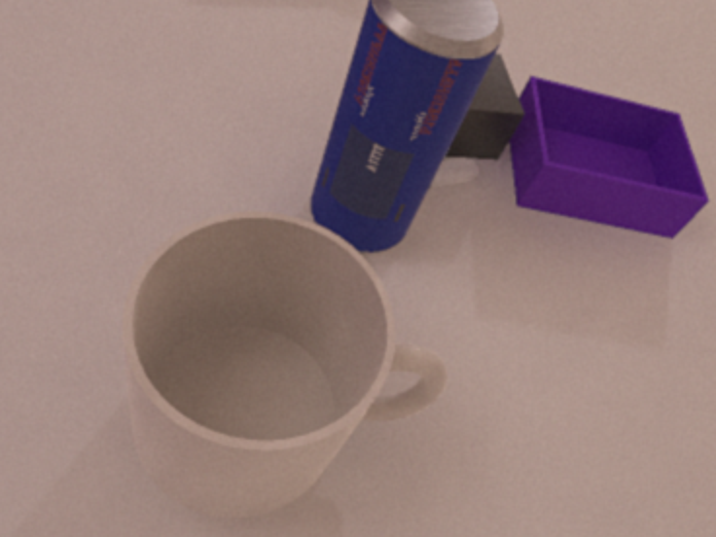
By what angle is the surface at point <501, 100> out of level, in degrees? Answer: 0
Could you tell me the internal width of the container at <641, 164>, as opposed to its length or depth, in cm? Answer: 7
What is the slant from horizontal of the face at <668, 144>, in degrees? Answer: 90
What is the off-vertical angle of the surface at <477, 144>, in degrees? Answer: 0
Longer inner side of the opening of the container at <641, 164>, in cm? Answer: 10
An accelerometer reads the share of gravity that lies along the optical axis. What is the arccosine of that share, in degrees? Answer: 36
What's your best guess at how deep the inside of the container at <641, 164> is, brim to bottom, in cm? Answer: 3
